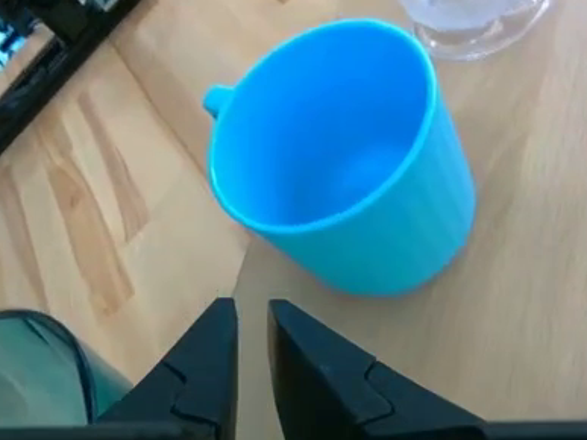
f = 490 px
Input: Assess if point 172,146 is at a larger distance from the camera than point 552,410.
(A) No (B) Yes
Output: B
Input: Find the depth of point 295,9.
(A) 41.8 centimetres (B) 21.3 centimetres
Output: A
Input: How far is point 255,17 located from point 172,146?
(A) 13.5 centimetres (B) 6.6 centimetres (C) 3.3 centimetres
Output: A
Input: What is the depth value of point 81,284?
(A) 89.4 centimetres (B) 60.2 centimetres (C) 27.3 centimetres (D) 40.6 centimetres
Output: D
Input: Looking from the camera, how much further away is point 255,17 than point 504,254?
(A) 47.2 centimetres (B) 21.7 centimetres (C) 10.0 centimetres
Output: B
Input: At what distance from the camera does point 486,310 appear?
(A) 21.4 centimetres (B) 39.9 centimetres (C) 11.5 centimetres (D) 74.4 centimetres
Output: A
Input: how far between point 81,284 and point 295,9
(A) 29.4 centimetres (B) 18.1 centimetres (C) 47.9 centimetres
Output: A
